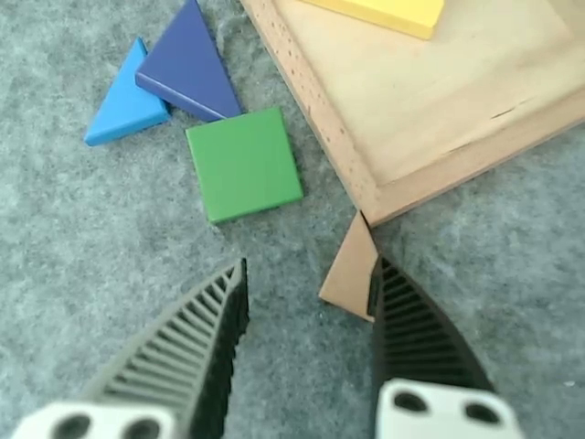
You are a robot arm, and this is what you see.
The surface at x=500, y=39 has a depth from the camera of 5.8 inches.
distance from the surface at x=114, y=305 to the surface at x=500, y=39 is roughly 6.4 inches
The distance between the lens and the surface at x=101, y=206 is 5.8 inches.
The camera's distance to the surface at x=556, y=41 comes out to 5.8 inches.
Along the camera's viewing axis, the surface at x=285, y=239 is 5.6 inches out.
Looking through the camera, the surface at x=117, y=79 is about 5.9 inches away.
